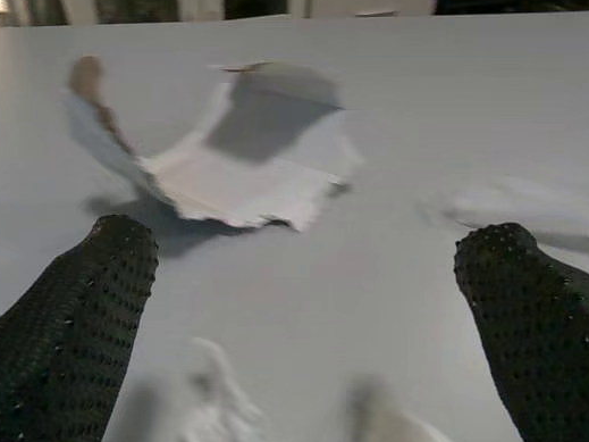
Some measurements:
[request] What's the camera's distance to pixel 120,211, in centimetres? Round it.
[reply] 25 cm
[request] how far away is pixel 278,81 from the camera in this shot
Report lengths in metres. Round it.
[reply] 0.27 m
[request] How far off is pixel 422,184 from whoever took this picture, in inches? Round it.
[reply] 11 in
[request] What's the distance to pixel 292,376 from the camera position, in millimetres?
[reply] 175 mm
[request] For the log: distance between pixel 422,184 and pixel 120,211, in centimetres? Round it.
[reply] 18 cm
